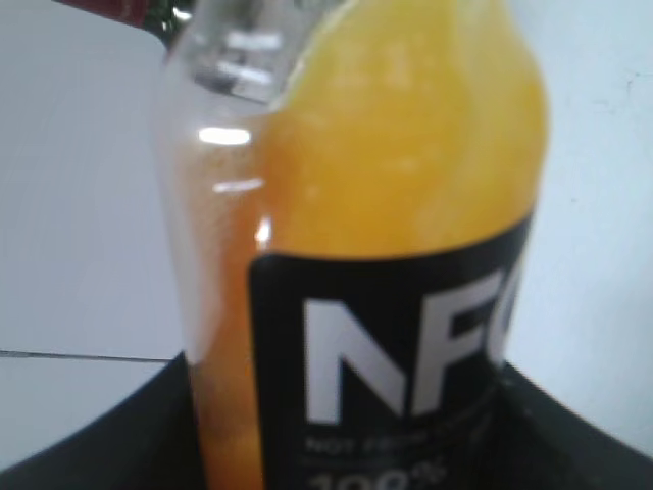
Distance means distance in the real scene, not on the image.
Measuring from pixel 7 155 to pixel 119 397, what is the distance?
0.190m

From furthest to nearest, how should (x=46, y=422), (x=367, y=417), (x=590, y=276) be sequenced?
(x=46, y=422) > (x=590, y=276) > (x=367, y=417)

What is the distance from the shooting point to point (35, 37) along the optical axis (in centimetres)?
34.7

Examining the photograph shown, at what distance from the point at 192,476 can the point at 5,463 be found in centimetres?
34.9

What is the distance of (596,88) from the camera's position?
215mm

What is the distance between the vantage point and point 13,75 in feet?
1.124

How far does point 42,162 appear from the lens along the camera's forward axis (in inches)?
13.88

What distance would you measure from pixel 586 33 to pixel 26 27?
13.59 inches

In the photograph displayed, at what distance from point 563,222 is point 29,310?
1.124 ft

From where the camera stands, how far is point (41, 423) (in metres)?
0.358

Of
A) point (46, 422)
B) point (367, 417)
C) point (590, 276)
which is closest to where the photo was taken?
point (367, 417)

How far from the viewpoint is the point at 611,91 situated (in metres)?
0.208

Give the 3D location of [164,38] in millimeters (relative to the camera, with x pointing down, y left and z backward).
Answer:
(-74, 63, -196)

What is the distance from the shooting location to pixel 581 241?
204 millimetres

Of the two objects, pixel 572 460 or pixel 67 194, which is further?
pixel 67 194

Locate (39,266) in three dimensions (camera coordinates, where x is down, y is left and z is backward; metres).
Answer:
(0.027, 0.201, -0.355)

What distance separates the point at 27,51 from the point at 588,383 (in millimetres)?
384

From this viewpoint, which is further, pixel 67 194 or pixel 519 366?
pixel 67 194

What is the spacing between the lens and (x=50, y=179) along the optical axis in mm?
355

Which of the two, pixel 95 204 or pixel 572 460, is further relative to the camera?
pixel 95 204

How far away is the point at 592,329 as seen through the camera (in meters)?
0.191

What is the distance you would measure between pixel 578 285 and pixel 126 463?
18.4 cm

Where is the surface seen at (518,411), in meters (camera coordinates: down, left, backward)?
(0.030, -0.031, -0.082)
